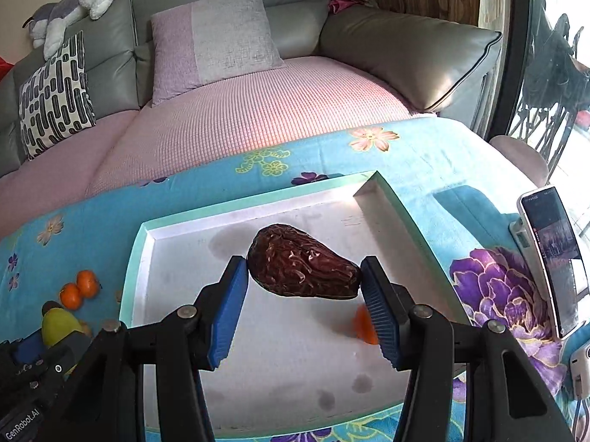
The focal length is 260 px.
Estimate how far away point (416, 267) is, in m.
0.227
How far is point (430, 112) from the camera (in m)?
0.477
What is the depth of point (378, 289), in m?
0.087
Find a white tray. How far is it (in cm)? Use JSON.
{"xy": [297, 370], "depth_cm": 17.6}
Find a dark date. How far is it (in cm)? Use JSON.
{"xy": [287, 262], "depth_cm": 10.8}
